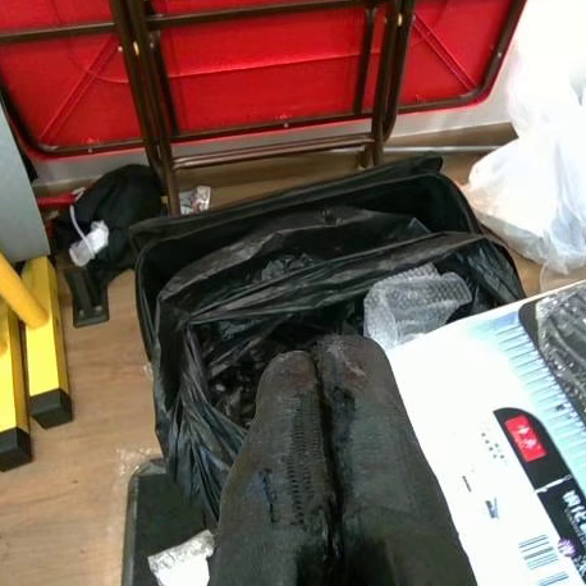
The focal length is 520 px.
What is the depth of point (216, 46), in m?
0.820
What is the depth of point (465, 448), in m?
0.410
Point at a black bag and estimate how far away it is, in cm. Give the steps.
Position in the image: (241, 284)
Edge pixels: (153, 388), (444, 176)
Apparent size = sqrt((444 - 153)^2 + (388 - 176)^2) = 360 px
Actual size: about 50.1 cm
Depth = focal length * actual size / apparent size = 520 * 50.1 / 360 = 72.4 cm
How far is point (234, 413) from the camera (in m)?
0.732
